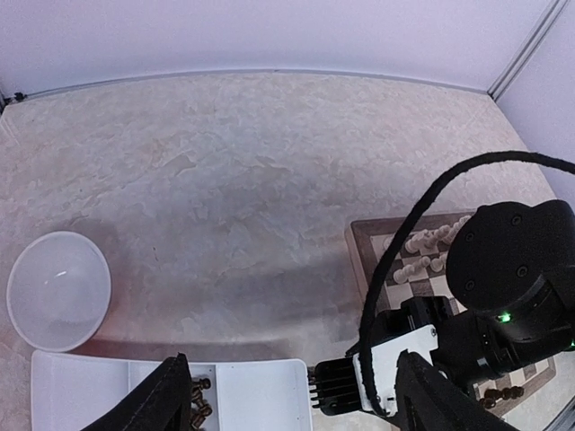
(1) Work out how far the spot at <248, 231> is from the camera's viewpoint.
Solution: Roughly 36.4 centimeters.
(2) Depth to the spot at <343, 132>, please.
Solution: Roughly 47.9 centimeters.
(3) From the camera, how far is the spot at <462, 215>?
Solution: Roughly 41.8 centimeters.
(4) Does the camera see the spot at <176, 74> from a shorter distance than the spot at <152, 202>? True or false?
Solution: False.
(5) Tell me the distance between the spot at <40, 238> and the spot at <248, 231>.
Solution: Roughly 23.1 centimeters.
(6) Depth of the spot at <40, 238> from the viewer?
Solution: Roughly 24.8 centimeters.
